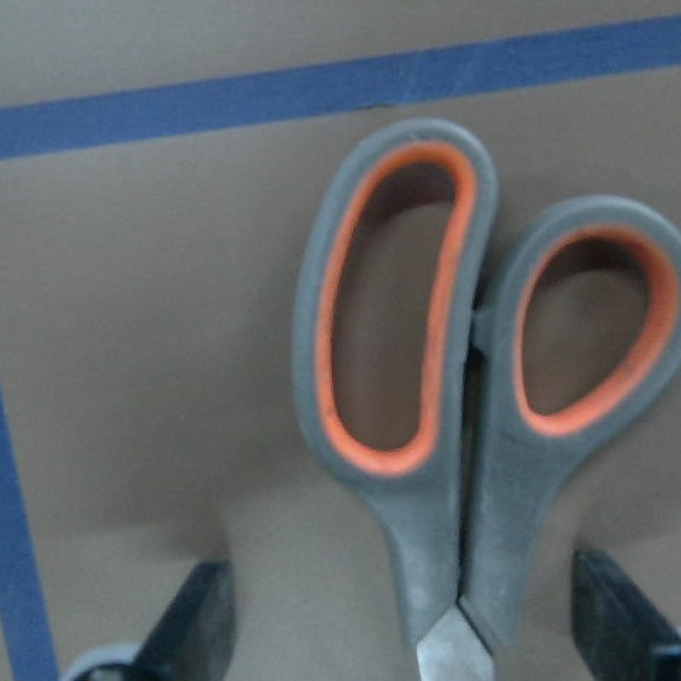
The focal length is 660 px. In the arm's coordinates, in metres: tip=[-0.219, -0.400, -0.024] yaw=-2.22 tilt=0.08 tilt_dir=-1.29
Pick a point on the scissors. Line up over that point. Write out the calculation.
Scissors: at (488, 399)
Spot straight below the gripper: (398, 579)
Error right in the image ≈ 0.015 m
Error up in the image ≈ 0.048 m
Image right, in the arm's axes = (cos(yaw), sin(yaw)) = (cos(-2.22), sin(-2.22)) = (-0.605, -0.797)
Image up, in the arm's axes = (-sin(yaw), cos(yaw)) = (0.797, -0.605)
Move = error right * image right + error up * image up = 0.015 * (-0.605, -0.797) + 0.048 * (0.797, -0.605) = (0.029, -0.041) m
Goal = tip + move = (-0.219, -0.400) + (0.029, -0.041) = (-0.190, -0.441) m
Distance to move = sqrt(0.029^2 + (-0.041)^2) = 0.050 m
Lined up to begin with (within 0.02 m)? 0.050 >= 0.02, so no
